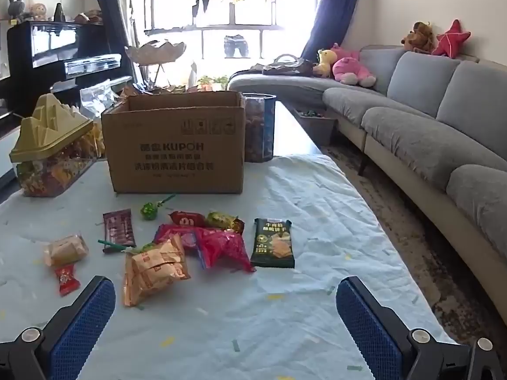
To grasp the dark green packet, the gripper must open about 1.8 inches.
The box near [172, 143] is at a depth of 16.1 inches.
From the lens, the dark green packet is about 13.2 inches away.
